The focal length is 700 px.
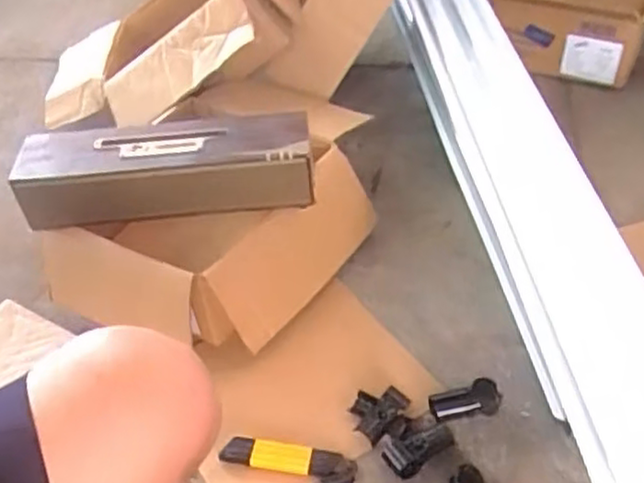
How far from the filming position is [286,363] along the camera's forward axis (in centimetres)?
89.9

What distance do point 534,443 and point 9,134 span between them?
1.178 meters

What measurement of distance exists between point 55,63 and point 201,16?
581 millimetres

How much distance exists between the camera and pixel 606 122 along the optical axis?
1.319 meters

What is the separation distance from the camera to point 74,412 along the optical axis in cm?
38.4

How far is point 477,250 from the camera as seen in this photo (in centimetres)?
105.2

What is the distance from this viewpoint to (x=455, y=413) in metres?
0.818

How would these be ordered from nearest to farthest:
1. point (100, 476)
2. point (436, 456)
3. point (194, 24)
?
point (100, 476)
point (436, 456)
point (194, 24)

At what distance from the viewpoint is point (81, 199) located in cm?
90.0

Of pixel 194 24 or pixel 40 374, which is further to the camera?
pixel 194 24

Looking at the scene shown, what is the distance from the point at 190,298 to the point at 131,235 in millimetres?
144

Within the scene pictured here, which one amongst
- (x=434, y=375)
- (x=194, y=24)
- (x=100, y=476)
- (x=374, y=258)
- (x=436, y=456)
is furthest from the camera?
(x=194, y=24)

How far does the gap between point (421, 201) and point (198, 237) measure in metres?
0.404

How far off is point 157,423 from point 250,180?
539mm

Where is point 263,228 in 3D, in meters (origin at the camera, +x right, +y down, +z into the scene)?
(-0.077, -0.017, 0.914)

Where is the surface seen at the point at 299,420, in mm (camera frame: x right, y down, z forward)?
(-27, 216, 840)

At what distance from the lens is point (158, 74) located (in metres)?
1.198

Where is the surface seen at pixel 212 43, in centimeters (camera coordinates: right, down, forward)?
(-17.2, -31.2, 109.8)

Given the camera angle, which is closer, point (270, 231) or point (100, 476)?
point (100, 476)

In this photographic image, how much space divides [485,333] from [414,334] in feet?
0.307

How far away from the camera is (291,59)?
1198 mm

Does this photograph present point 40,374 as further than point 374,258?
No

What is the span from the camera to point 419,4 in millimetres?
1268
